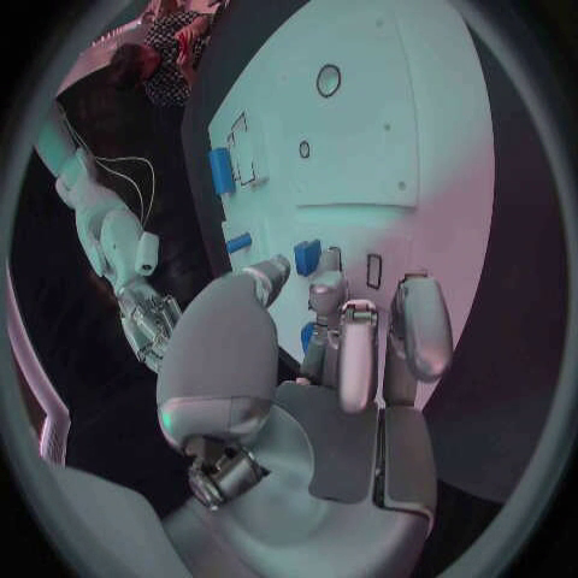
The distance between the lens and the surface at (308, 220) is 15.4 centimeters.
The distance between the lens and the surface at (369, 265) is 12.1 centimeters.
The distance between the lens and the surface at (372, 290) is 12.6 centimeters.
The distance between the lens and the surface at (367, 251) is 11.9 centimeters.
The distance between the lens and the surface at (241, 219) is 25.4 centimeters.
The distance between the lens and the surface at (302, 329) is 22.4 centimeters.
